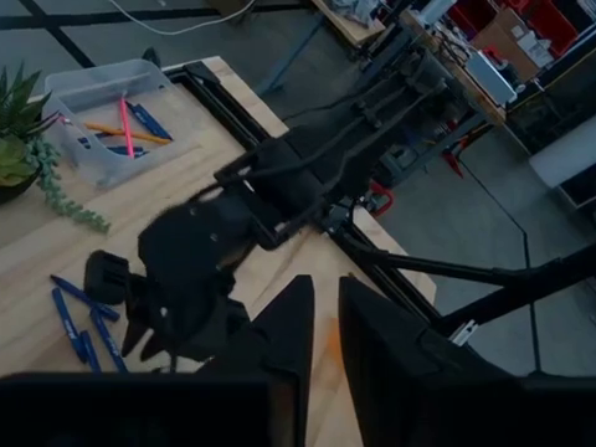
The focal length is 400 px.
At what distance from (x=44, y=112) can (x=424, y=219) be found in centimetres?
312.6

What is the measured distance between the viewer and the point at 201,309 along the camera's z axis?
363mm

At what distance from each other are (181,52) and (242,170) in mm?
2446

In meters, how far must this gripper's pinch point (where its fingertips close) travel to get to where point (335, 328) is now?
0.600

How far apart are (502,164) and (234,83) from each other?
18.651ft

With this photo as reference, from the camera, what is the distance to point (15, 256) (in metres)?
0.428

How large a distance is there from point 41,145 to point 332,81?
344.9 cm

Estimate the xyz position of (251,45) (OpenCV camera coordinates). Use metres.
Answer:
(-0.362, -1.379, 3.110)

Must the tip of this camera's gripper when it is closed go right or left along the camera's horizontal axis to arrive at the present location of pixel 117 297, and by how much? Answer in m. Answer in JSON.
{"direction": "left", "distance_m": 0.168}

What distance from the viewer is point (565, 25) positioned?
10.609ft

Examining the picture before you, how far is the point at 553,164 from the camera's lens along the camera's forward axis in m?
5.747

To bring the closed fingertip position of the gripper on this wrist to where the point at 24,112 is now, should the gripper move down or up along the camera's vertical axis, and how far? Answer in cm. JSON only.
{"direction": "up", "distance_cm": 13.8}

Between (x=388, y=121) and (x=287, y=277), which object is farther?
(x=287, y=277)

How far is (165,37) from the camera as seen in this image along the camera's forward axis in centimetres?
246.2

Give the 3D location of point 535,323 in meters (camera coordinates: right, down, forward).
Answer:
(2.074, 0.873, 3.504)

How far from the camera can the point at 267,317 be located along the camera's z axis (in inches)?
3.10

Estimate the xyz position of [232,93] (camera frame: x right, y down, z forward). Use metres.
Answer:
(-0.142, -0.283, 0.875)

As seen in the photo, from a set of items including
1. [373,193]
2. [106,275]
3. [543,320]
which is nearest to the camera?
[106,275]

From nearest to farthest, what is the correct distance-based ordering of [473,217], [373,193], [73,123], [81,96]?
[73,123], [81,96], [373,193], [473,217]

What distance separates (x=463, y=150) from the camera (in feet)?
16.595

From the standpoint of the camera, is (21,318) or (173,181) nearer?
(21,318)

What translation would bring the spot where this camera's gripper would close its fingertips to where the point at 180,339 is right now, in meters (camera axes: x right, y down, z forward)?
(-0.112, 0.083, 0.242)

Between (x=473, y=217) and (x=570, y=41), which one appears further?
(x=473, y=217)

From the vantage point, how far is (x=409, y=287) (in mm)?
869

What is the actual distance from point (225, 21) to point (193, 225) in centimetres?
319.6

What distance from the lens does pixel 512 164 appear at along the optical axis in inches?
232.79

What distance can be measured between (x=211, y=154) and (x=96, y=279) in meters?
0.423
